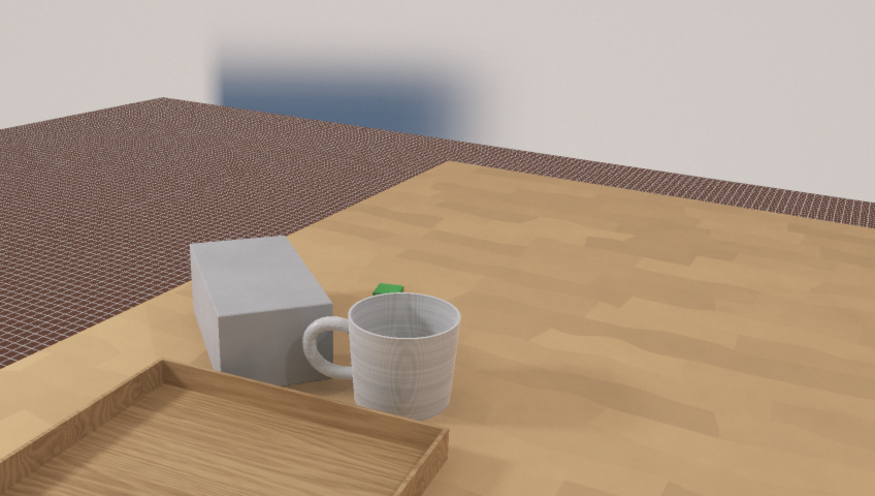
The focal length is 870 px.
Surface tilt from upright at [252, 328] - 0 degrees
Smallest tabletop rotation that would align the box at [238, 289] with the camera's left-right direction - 68 degrees
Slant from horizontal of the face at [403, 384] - 86 degrees
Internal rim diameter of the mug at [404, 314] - 7.7 centimetres
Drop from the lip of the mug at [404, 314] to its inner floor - 5.8 centimetres
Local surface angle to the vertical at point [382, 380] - 4 degrees
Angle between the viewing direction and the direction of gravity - 70 degrees
